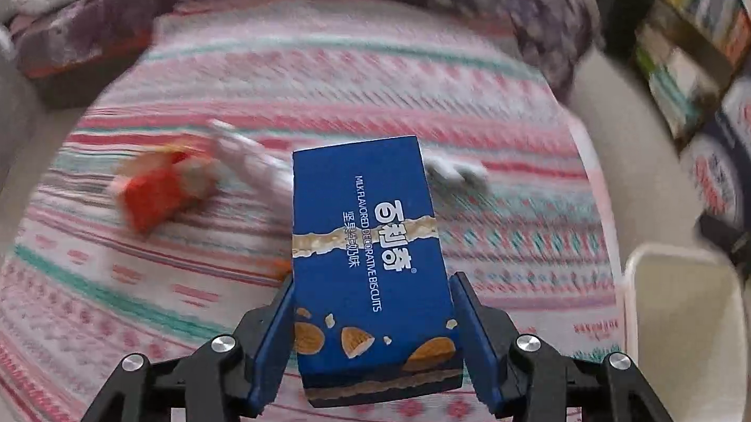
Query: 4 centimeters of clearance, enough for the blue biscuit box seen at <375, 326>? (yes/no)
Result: no
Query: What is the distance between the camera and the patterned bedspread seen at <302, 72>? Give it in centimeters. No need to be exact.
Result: 32
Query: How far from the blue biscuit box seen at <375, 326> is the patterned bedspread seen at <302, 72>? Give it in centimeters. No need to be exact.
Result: 29
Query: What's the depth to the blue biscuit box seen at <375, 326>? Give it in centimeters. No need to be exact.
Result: 10
